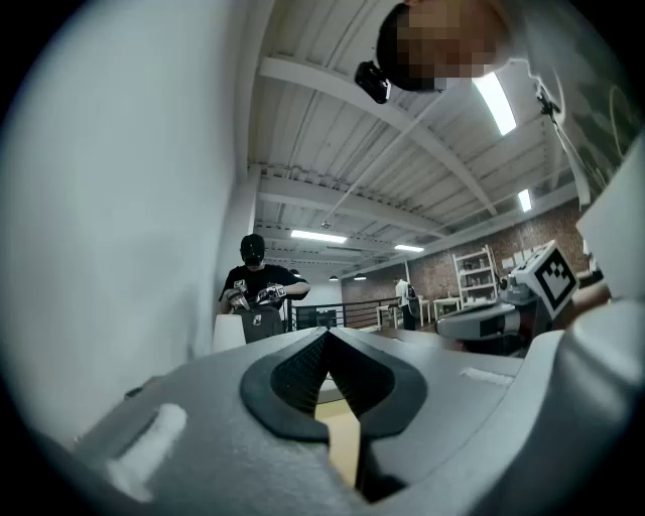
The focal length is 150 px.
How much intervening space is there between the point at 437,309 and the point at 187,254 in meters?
6.106

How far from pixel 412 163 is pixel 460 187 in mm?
1378

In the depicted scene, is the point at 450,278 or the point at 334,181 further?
the point at 450,278

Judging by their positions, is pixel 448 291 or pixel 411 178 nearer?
pixel 411 178

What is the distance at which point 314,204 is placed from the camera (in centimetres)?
236.9

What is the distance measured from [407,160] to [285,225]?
305.3 centimetres

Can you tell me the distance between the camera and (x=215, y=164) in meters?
0.868

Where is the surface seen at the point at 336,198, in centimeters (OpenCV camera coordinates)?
(20.9, -99.0, 248.9)

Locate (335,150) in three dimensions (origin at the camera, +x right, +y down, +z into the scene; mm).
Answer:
(149, -1399, 1778)

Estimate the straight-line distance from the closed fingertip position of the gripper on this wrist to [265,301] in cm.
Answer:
82.2

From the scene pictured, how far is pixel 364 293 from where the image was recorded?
541.7cm

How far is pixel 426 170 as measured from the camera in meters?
1.999

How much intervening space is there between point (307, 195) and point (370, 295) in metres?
4.286

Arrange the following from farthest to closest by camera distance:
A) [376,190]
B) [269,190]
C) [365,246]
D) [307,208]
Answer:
[365,246] → [307,208] → [376,190] → [269,190]

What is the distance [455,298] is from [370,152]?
181.07 inches

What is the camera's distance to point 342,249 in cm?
470.3

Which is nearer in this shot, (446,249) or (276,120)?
(276,120)

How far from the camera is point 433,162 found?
5.942 ft

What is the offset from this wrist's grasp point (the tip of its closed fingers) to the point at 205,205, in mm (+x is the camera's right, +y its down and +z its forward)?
(-817, -402, 745)

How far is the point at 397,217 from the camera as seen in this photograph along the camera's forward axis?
9.936 ft

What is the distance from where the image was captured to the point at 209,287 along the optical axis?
106.7 cm

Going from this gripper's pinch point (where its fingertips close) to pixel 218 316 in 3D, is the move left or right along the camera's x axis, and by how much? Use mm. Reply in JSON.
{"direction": "left", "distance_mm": 458}

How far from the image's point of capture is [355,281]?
5706 mm

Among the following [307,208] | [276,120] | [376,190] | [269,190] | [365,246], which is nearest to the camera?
[276,120]

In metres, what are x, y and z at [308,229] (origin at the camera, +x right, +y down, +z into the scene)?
(-0.407, -0.732, 4.087)

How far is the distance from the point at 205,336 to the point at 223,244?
2.947 ft

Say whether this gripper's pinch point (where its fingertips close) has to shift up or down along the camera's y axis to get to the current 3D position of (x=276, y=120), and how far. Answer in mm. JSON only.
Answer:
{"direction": "up", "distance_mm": 1549}
